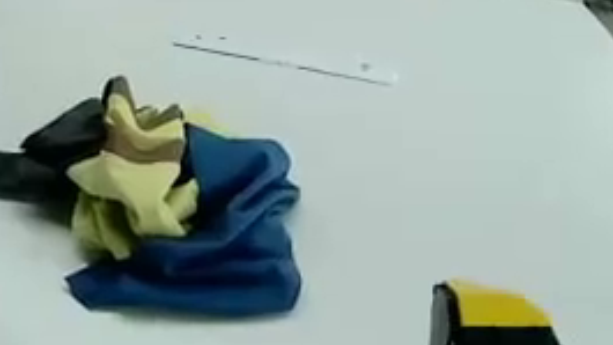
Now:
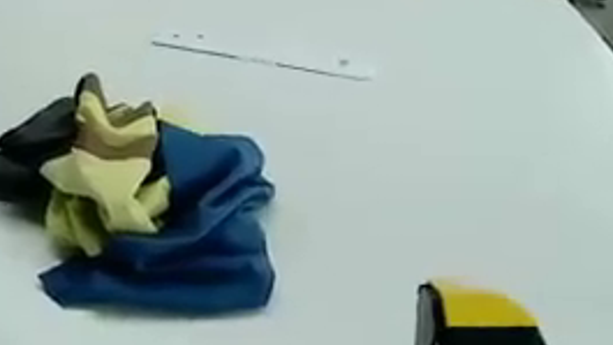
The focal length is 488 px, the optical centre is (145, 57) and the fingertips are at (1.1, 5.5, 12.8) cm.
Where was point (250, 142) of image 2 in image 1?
[278, 145]
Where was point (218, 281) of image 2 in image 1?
[245, 284]
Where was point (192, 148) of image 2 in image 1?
[220, 152]
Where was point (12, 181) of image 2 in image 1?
[40, 183]
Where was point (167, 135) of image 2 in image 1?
[195, 138]
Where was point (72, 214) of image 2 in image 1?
[100, 216]
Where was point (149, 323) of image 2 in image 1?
[176, 325]
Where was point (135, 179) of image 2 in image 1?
[164, 182]
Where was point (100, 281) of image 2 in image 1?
[128, 284]
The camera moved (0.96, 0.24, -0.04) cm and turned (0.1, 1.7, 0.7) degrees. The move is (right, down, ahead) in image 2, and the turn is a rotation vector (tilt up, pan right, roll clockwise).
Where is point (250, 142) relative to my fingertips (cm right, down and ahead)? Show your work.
In image 1: (278, 145)
Lens distortion: too large to triangulate
Estimated depth: about 35.2 cm
Right of the camera: about 7.8 cm
Down from the camera: about 6.3 cm
From the fingertips = (right, down, depth) - fingertips = (7.8, 6.3, 35.2) - (1.1, 5.5, 12.8) = (6.7, 0.8, 22.4) cm
Between the fingers? no
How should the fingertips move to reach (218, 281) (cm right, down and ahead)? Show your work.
In image 1: (245, 284)
Lens distortion: too large to triangulate
Estimated depth: about 27.5 cm
Right of the camera: about 4.5 cm
Down from the camera: about 13.8 cm
From the fingertips = (right, down, depth) - fingertips = (4.5, 13.8, 27.5) - (1.1, 5.5, 12.8) = (3.4, 8.3, 14.7) cm
Between the fingers? no
